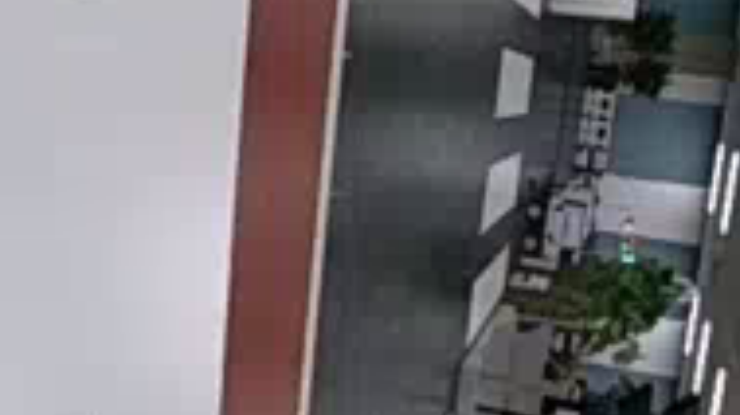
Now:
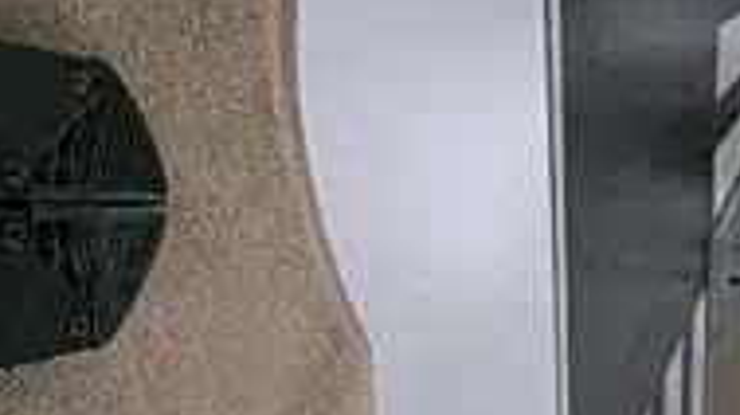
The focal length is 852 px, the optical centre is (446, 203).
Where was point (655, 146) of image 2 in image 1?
[417, 271]
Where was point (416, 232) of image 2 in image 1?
[65, 393]
